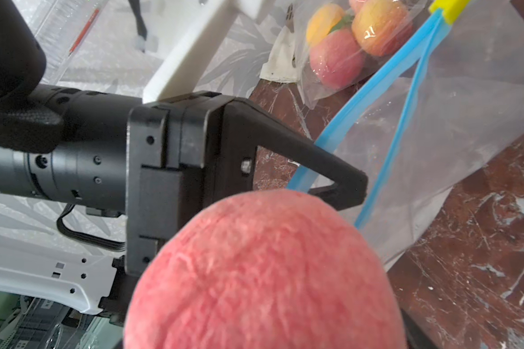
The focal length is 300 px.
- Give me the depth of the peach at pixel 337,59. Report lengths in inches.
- 15.7 inches.
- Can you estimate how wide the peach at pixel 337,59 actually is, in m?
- I'd put it at 0.066 meters.
